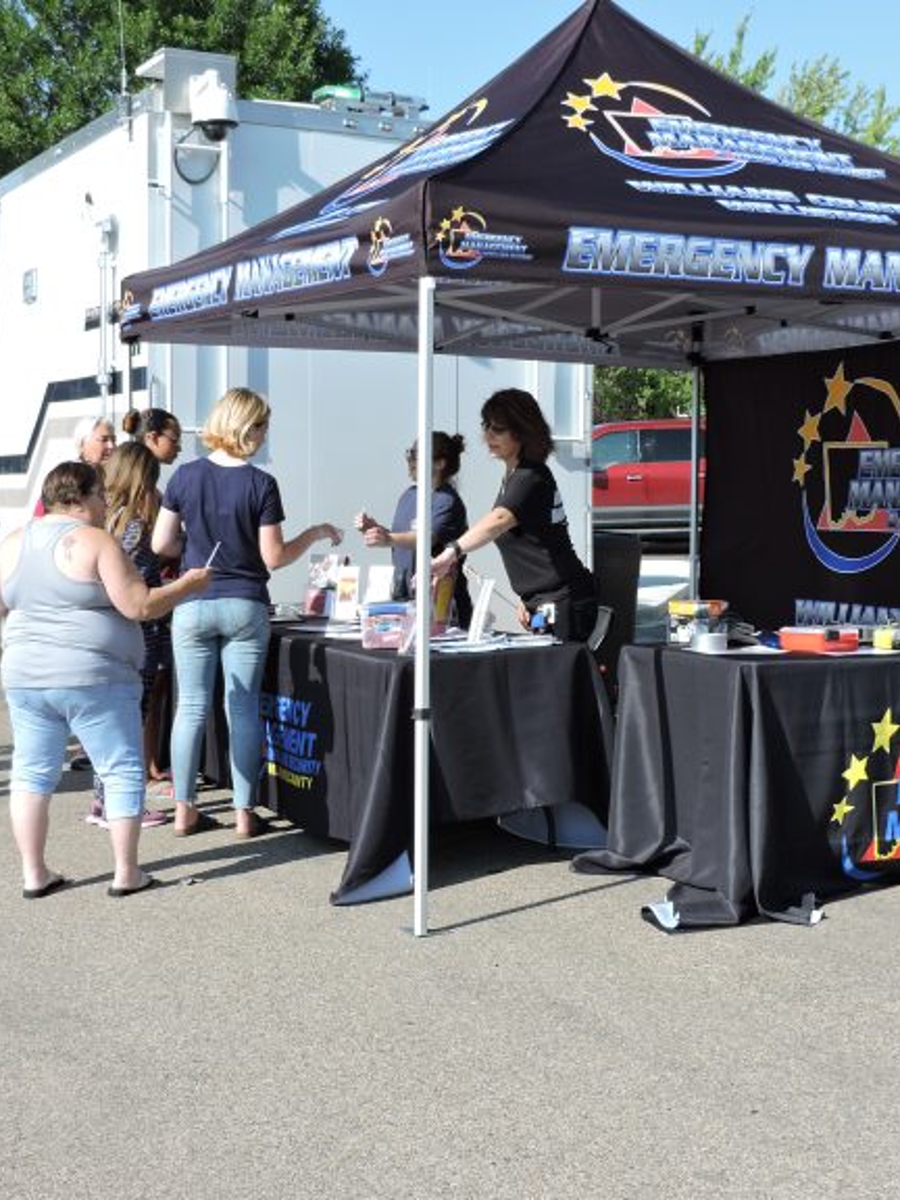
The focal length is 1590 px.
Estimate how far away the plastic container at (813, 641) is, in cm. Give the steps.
Edges: (778, 640), (859, 640)
Physical span ≈ 29.9 cm
Span in pixels = 859 - 778 = 81 px
Depth = focal length × physical span / span in pixels = 1590 × 29.9 / 81 = 586.9 cm
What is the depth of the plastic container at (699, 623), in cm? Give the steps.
Edges: (668, 625), (726, 625)
Physical span ≈ 21.8 cm
Span in pixels = 726 - 668 = 58 px
Depth = focal length × physical span / span in pixels = 1590 × 21.8 / 58 = 597.6 cm
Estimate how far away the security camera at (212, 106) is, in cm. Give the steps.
Edges: (208, 69), (215, 143)
Physical span ≈ 39.3 cm
Span in pixels = √((215 - 208)² + (143 - 69)²) = 74 px
Depth = focal length × physical span / span in pixels = 1590 × 39.3 / 74 = 844.4 cm
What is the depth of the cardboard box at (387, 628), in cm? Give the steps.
Edges: (360, 623), (413, 623)
Physical span ≈ 19.8 cm
Span in pixels = 413 - 360 = 53 px
Depth = focal length × physical span / span in pixels = 1590 × 19.8 / 53 = 594.0 cm
